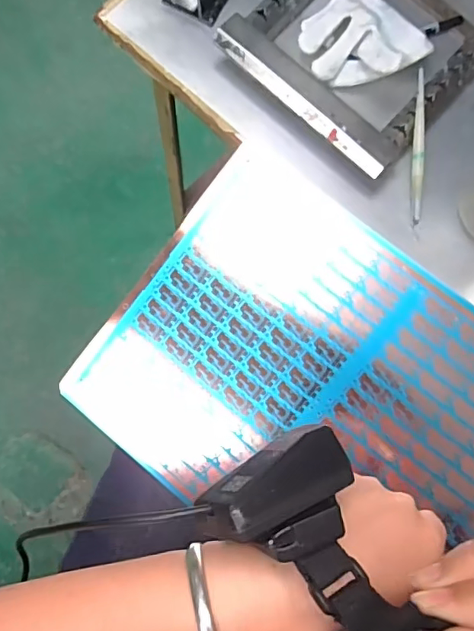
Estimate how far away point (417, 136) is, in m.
0.471
